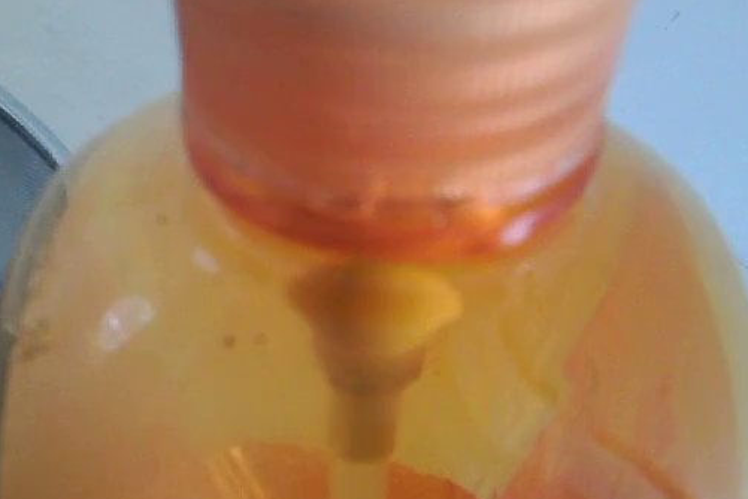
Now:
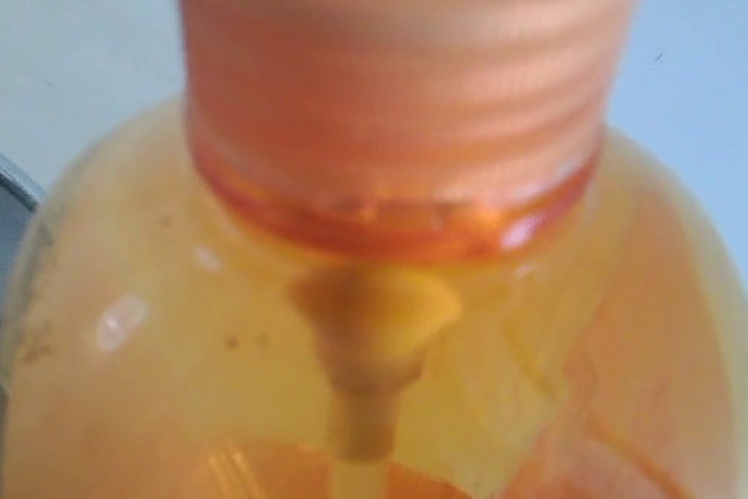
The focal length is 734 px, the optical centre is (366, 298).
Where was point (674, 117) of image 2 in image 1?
[684, 78]
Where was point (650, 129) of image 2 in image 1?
[659, 90]
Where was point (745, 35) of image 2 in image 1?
out of view
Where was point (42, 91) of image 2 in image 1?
[40, 35]
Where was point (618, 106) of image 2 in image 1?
[628, 66]
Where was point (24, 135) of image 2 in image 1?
[22, 79]
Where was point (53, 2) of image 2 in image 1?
out of view
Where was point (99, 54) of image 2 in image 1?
out of view
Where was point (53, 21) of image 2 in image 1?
out of view
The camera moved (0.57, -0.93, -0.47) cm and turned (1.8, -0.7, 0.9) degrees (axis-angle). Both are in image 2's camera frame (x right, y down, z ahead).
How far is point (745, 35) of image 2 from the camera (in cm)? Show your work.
Match in image 1: out of view, so can't triangulate
Estimated depth ≈ 36.6 cm
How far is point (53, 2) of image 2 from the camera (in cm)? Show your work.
Match in image 1: out of view, so can't triangulate
Estimated depth ≈ 37.2 cm
